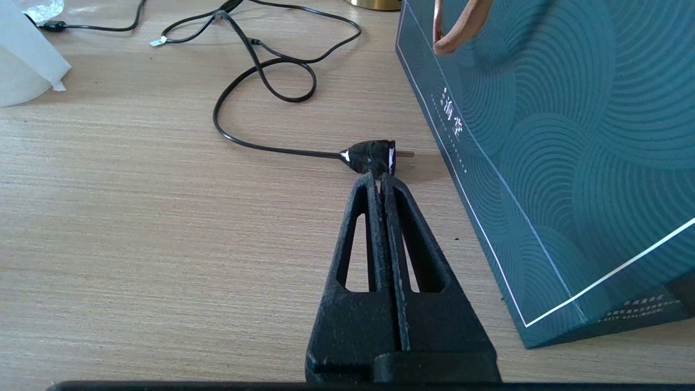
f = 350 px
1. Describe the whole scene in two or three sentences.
A black gripper reaches over a light wood-grain surface, with its fingertips at a black plug whose cable loops away behind it. On the right is a dark teal bag or box with a swirling line pattern, pale lettering and a tan handle. Part of a white object and some clear plastic are visible at the upper left.
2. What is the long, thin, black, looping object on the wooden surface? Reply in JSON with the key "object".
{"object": "power cord"}
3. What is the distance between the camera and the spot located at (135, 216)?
It's about 10.2 inches away.
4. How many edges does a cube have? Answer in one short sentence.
A cube has twelve edges.
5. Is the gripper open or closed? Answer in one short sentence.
The gripper's fingers are closed, or very nearly so.
